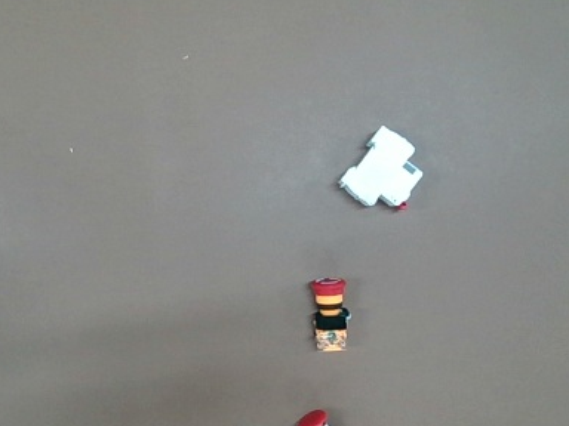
<question>Give the depth of the spot at pixel (274, 139) relative to the camera.
A) 65.1 cm
B) 104.8 cm</question>
<answer>A)</answer>
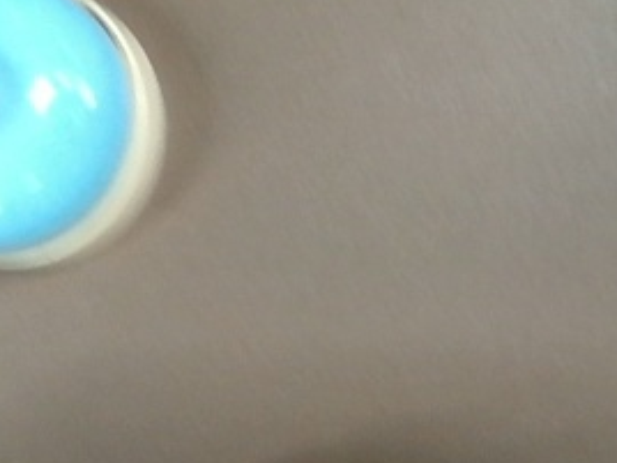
<question>Give the depth of the spot at pixel (334, 438) relative to the camera.
A) 9.5 cm
B) 19.7 cm</question>
<answer>B)</answer>
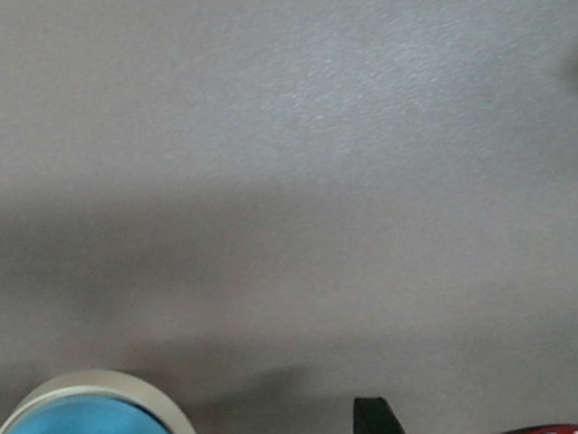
<question>Give the depth of the spot at pixel (83, 405) relative to the camera.
A) 39.8 cm
B) 24.8 cm
C) 15.4 cm
D) 63.9 cm</question>
<answer>C)</answer>
